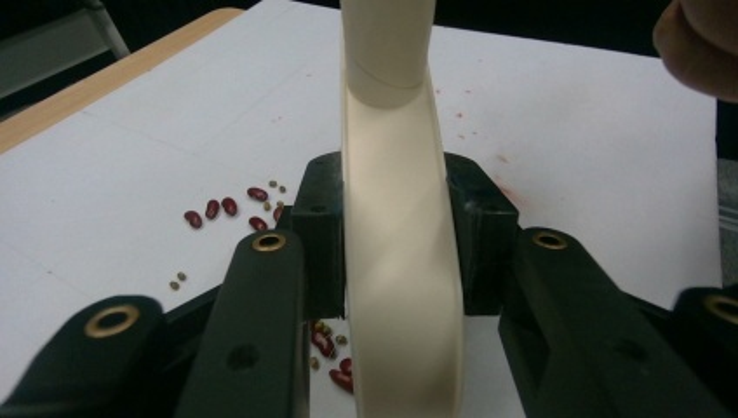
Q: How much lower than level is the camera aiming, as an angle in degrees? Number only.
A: 48
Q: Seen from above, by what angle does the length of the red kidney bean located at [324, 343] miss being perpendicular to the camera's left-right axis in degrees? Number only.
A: 43
